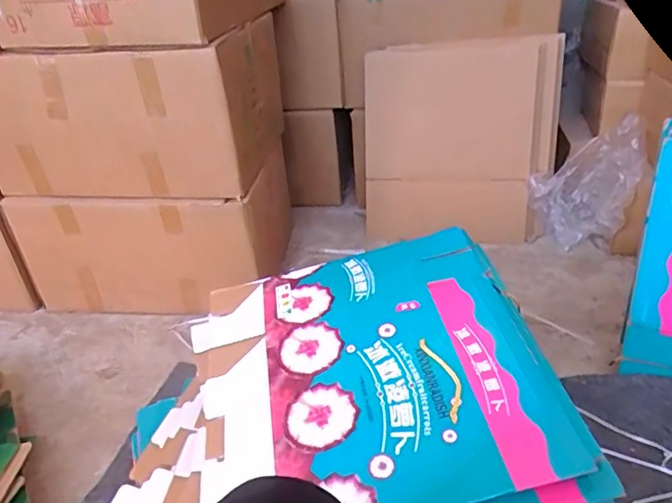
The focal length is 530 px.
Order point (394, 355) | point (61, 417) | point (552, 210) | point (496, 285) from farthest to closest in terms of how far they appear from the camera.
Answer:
point (552, 210)
point (61, 417)
point (496, 285)
point (394, 355)

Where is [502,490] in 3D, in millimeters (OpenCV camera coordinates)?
(181, 261, 581)

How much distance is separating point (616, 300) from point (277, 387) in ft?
2.967

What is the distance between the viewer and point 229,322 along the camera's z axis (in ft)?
2.934

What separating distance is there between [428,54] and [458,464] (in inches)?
46.81

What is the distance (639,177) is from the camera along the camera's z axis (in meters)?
1.344

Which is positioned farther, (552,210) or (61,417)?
(552,210)

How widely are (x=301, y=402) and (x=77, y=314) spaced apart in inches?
34.33

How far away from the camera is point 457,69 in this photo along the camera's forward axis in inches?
62.15

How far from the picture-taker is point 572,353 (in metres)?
1.115

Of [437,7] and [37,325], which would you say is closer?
[37,325]

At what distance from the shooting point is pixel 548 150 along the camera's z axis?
1451 millimetres

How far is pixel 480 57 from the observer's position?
1.545 metres

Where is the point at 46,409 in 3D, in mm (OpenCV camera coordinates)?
(-594, 325, 1093)

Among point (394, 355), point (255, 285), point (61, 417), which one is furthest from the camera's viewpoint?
point (61, 417)

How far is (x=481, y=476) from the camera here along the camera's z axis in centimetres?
59.4

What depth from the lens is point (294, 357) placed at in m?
0.782

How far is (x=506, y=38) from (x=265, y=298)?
1089 millimetres

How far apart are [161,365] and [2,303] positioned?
572mm

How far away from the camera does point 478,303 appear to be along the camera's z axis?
795 millimetres

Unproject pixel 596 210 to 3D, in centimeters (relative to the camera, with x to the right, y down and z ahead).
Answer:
(70.4, -11.1, 144.0)

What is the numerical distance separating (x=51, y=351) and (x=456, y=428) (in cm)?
98.0

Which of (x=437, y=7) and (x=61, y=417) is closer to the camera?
(x=61, y=417)
